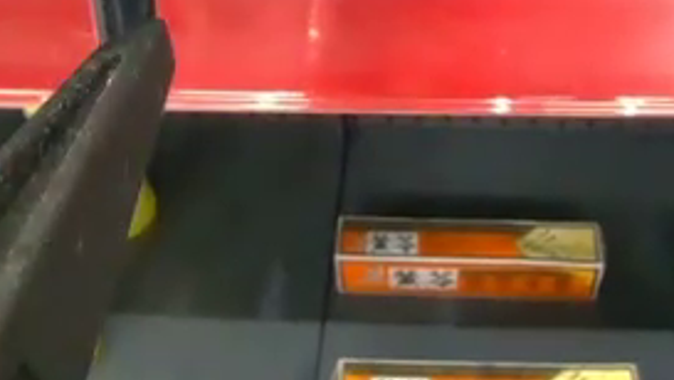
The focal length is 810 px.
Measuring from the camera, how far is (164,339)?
0.590m

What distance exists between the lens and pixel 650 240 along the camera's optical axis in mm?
603

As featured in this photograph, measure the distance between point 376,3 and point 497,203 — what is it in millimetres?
457

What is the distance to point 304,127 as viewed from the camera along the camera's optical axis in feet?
2.265

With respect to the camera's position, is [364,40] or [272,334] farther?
[272,334]

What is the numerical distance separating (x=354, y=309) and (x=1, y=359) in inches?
20.35

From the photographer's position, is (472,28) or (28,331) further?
(472,28)

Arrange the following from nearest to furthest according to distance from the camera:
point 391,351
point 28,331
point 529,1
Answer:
1. point 28,331
2. point 529,1
3. point 391,351

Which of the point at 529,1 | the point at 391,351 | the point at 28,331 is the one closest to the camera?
the point at 28,331

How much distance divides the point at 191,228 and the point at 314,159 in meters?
0.112

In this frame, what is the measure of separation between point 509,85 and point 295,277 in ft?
1.392

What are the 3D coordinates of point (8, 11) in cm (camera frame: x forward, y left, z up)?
(21.2, 8.4, 4.6)

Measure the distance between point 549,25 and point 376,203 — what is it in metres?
0.453

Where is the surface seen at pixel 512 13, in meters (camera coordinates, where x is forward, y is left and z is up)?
(0.194, -0.044, 0.044)

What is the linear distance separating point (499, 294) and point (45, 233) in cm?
52.3

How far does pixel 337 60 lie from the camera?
0.671ft

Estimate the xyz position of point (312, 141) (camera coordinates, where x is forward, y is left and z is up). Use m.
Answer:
(0.681, 0.019, 0.042)

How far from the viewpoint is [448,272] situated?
1.893ft

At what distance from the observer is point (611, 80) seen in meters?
0.198

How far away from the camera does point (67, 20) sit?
0.211 metres

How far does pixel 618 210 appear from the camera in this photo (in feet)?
2.039

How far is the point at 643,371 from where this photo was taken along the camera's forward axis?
0.547 metres

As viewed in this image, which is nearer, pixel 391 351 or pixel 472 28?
pixel 472 28
